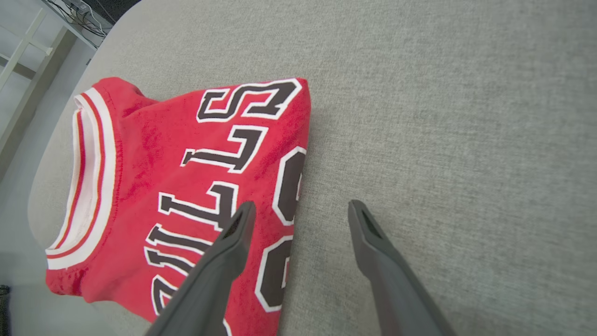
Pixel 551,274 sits 8.4 centimeters from the camera.
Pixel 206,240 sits 11.6 centimeters from the camera.
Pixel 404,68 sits 13.5 centimeters from the camera.
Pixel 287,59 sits 17.9 centimeters from the camera.
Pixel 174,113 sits 15.1 centimeters from the camera.
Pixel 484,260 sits 9.4 centimeters from the camera.
